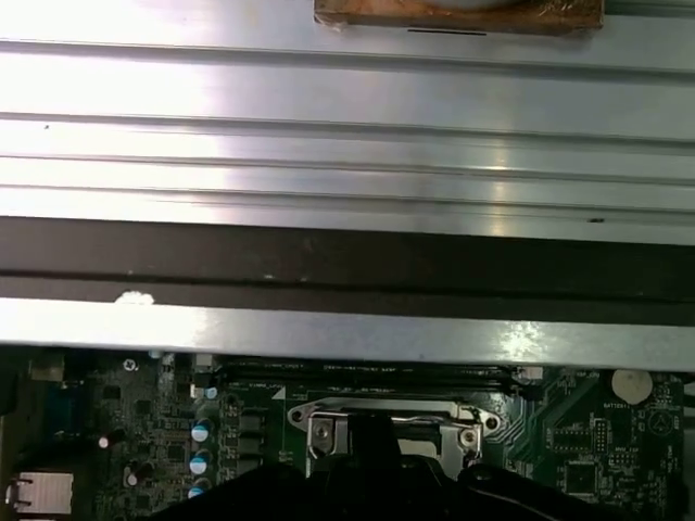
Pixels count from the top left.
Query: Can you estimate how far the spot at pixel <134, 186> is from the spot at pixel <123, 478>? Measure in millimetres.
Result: 151mm
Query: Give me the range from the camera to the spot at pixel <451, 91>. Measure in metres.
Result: 0.239m
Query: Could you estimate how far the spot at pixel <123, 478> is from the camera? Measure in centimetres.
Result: 20.5cm
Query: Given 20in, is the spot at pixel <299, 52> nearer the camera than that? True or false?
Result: true
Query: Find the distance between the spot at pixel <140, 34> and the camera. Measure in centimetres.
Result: 23.4cm
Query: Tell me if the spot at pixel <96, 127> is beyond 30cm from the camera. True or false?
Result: false
